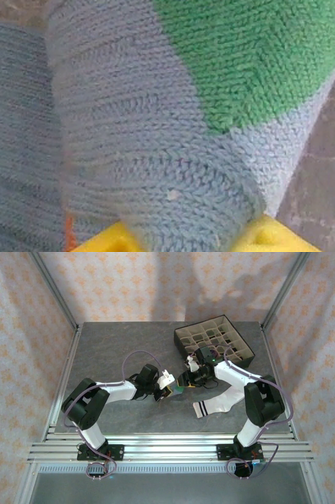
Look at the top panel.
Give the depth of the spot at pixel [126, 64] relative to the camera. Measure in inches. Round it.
3 inches

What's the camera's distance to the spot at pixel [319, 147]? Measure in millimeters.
138 millimeters

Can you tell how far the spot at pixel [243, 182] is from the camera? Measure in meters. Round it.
0.08 meters

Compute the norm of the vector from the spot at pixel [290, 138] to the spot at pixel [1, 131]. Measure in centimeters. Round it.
7 centimeters

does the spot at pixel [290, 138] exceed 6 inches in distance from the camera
nope

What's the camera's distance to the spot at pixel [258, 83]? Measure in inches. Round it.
3 inches

